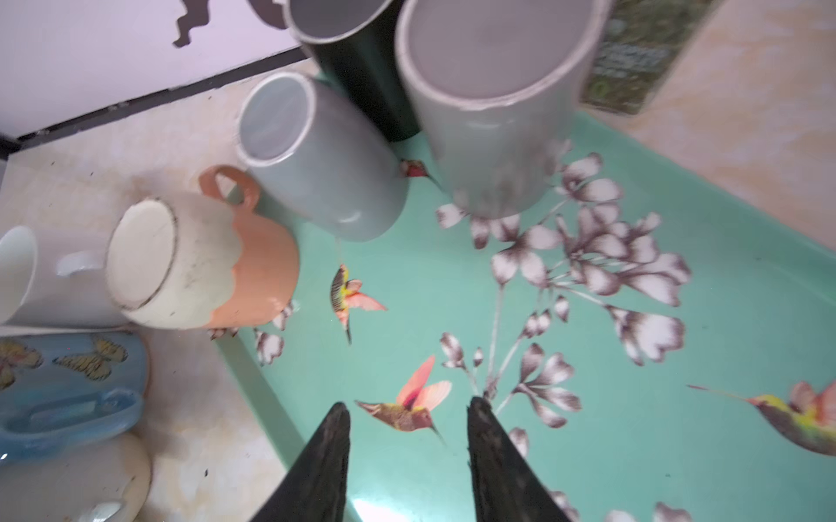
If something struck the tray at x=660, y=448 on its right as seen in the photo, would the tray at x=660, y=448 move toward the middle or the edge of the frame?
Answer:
the middle
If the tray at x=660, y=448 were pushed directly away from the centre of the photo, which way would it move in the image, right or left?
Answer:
right
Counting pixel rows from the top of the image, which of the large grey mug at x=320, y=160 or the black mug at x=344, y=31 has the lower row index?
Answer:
the black mug
